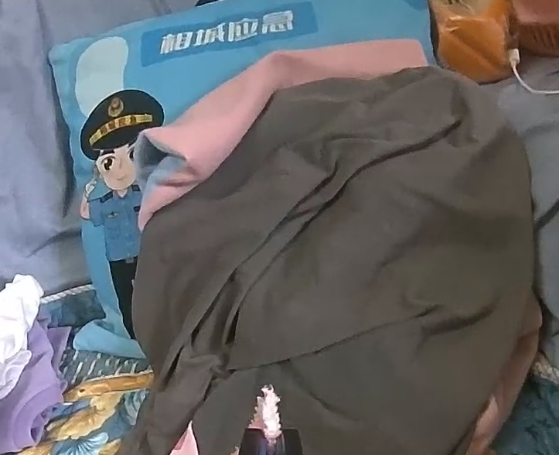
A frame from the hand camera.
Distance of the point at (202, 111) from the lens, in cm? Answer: 46.7 centimeters
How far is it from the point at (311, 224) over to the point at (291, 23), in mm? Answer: 245 millimeters
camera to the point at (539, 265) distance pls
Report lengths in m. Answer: 0.407 meters
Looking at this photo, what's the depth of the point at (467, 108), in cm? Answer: 43.3 centimeters
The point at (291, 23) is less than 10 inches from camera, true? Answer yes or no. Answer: No
